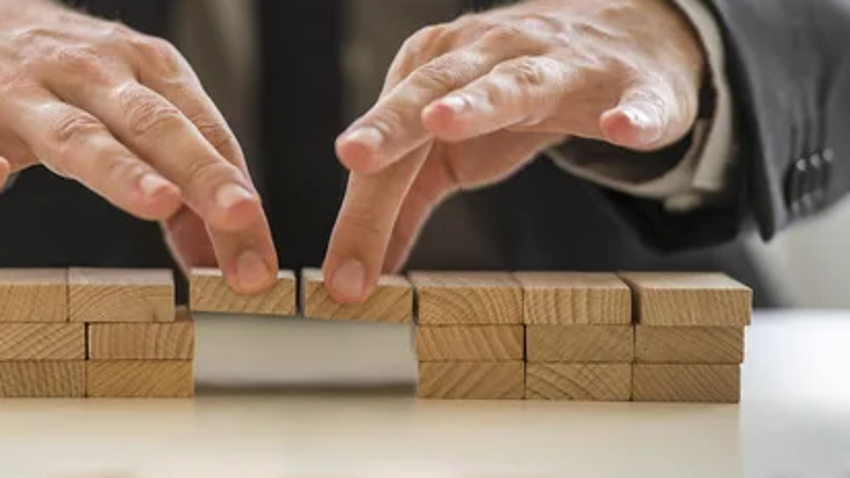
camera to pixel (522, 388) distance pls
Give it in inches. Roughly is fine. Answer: Its depth is about 24in.
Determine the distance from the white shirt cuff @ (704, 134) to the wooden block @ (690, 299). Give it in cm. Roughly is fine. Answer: 9cm
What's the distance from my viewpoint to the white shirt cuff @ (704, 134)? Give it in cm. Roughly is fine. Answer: It's roughly 68cm from the lens.
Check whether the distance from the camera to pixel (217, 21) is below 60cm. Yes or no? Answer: No.
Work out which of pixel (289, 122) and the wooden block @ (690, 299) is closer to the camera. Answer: The wooden block @ (690, 299) is closer to the camera.
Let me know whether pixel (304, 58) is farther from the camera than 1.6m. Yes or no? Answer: No.
